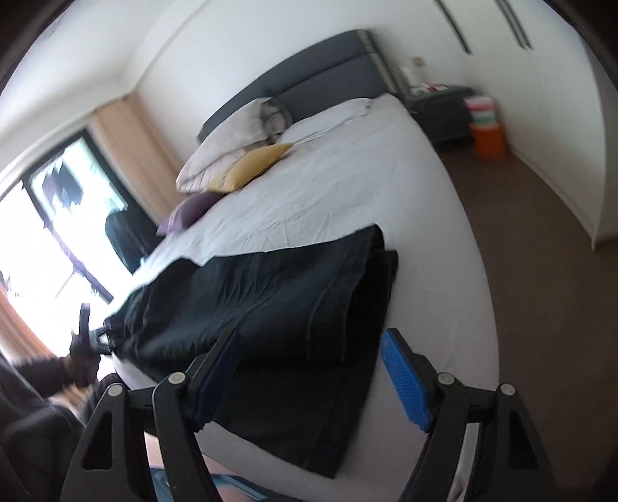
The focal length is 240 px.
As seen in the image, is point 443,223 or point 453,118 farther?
point 453,118

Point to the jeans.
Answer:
(270, 293)

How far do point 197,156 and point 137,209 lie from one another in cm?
120.5

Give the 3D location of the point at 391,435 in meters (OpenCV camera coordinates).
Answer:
(0.053, 0.108, 0.116)

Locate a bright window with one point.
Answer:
[39, 231]

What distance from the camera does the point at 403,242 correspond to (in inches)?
9.40

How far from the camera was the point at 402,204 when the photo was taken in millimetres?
290

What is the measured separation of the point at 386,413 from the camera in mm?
129

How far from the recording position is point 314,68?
57.28 inches

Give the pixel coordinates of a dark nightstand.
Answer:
(440, 112)

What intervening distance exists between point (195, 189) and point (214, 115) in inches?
34.57

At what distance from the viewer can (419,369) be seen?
3.01 inches

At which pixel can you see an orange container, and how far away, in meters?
[488,140], 1.066 meters

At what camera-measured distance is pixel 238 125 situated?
144.3 cm

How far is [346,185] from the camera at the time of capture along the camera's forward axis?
0.43 m

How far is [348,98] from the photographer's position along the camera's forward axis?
1.57 meters

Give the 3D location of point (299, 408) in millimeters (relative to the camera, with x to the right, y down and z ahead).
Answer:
(-6, 109, 158)

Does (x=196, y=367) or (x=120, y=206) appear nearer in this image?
(x=196, y=367)

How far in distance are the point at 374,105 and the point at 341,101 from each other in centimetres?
41.9

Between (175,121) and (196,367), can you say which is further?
(175,121)

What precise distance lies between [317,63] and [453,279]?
2093 mm
